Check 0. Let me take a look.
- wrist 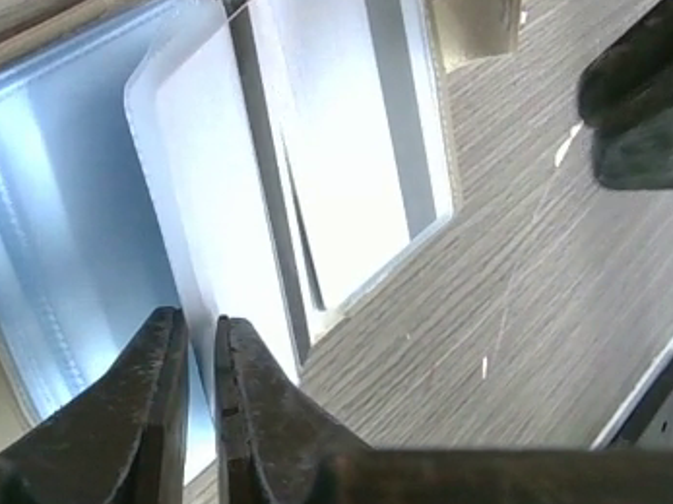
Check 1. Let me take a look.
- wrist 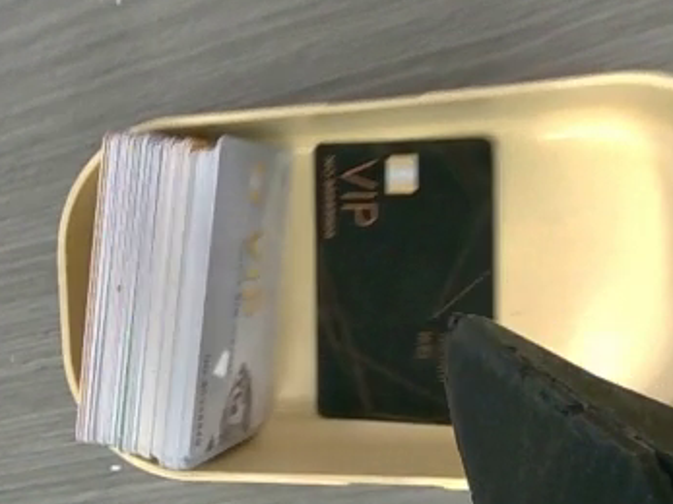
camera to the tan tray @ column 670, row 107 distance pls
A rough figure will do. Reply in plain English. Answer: The picture puts the tan tray @ column 670, row 107 at a depth of 23 centimeters.
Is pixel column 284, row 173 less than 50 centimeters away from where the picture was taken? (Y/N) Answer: Y.
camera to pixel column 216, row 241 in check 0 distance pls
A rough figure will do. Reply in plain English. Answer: The distance from the camera to pixel column 216, row 241 in check 0 is 16 centimeters.
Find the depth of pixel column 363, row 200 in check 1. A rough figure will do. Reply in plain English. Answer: Relative to the camera, pixel column 363, row 200 in check 1 sits at a depth of 26 centimeters.
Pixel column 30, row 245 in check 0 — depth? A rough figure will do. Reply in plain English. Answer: The distance from the camera to pixel column 30, row 245 in check 0 is 14 centimeters.
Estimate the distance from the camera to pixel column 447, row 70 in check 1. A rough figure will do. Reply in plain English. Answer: Seen from the camera, pixel column 447, row 70 in check 1 lies at a depth of 26 centimeters.
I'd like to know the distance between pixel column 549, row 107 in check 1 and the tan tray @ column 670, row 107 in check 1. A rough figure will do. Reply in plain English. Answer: Pixel column 549, row 107 in check 1 and the tan tray @ column 670, row 107 in check 1 are 3 centimeters apart.
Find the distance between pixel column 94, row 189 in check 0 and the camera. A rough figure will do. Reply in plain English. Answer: The distance between the camera and pixel column 94, row 189 in check 0 comes out to 14 centimeters.
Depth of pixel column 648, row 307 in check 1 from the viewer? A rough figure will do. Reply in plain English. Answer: The camera is separated from pixel column 648, row 307 in check 1 by 25 centimeters.
